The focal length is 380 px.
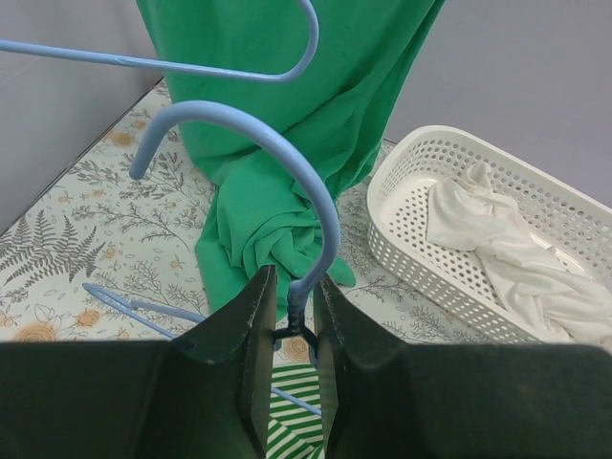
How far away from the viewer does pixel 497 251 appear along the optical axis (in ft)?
1.543

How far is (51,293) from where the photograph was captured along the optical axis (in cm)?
41.3

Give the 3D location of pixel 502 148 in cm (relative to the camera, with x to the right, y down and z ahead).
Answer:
(32.4, -13.4, 59.1)

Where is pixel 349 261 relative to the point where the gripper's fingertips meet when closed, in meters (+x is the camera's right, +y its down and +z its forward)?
(0.067, 0.019, 0.337)

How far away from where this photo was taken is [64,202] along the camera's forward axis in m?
0.478

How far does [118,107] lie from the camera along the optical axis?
602 mm

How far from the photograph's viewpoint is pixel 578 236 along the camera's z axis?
0.515 meters

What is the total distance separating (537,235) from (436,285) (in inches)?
9.19

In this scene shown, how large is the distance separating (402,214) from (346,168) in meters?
0.174

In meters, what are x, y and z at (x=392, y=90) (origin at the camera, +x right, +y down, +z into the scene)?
(0.079, -0.120, 0.314)

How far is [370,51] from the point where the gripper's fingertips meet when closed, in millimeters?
226

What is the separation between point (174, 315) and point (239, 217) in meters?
0.130

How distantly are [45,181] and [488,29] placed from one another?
2.055 feet

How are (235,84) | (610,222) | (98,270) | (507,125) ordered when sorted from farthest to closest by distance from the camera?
(507,125) → (610,222) → (98,270) → (235,84)

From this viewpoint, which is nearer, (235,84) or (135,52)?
(235,84)

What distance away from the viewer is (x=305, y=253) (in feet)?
1.391

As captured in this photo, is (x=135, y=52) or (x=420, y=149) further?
(x=135, y=52)

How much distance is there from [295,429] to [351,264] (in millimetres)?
212

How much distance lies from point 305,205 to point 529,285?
29.4 cm

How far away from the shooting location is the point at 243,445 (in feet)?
0.229

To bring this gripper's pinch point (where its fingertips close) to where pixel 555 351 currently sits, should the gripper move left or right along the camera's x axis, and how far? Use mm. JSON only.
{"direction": "right", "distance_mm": 25}

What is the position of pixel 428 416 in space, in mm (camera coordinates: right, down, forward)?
(11, 15, 30)

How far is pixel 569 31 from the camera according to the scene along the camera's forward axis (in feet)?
1.467

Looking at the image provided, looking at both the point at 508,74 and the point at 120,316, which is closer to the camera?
the point at 120,316

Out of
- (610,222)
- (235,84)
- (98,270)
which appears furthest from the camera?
(610,222)

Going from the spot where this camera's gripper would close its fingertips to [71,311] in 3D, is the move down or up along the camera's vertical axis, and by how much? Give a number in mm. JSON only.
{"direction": "down", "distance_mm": 67}

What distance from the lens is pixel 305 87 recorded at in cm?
34.8
